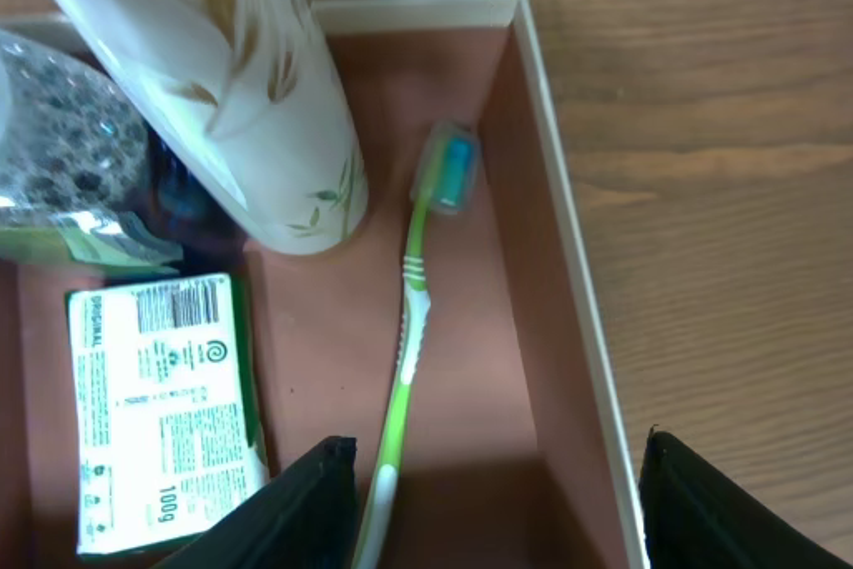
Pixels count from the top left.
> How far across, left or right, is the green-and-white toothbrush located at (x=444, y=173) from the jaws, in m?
Relative to the jaws, the side-to-side position of the green-and-white toothbrush located at (x=444, y=173) is 0.018 metres to the left.
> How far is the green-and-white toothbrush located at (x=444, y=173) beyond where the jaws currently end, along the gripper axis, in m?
The fingertips would draw even with the green-and-white toothbrush located at (x=444, y=173) after a forward move of 0.158 metres.
